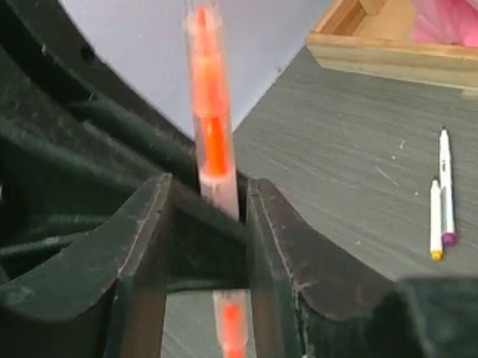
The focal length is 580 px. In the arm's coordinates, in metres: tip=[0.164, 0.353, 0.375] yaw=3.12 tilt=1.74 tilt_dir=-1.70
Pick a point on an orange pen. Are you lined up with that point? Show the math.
Orange pen: pixel (202, 18)
Going straight down, the gripper lands at: (231, 214)
Error right in the picture ≈ 0.022 m, ignoring height (the point only appears left of the landing spot because of the viewpoint)
Error up in the picture ≈ 0.018 m
Picture right, in the arm's axes = (cos(yaw), sin(yaw)) = (cos(3.12), sin(3.12)) = (-1.000, 0.022)
Picture up, in the arm's axes = (-sin(yaw), cos(yaw)) = (-0.022, -1.000)
Move = error right × picture right + error up × picture up = 0.022 × (-1.000, 0.022) + 0.018 × (-0.022, -1.000) = (-0.022, -0.018) m
Target = tip + move = (0.164, 0.353) + (-0.022, -0.018) = (0.142, 0.335) m
Distance to move = √((-0.022)² + (-0.018)²) = 0.028 m
Lined up (within 0.02 m)? 0.028 ≥ 0.02, so no
